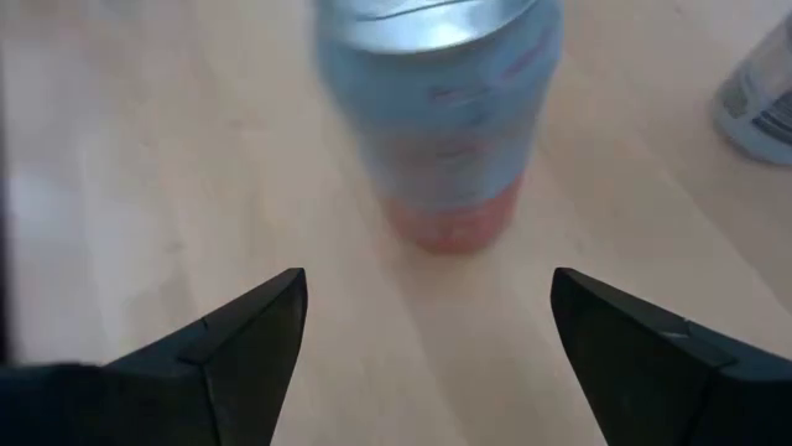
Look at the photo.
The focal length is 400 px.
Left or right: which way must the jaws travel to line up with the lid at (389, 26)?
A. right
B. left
B. left
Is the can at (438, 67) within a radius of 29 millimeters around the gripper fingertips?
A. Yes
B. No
B. No
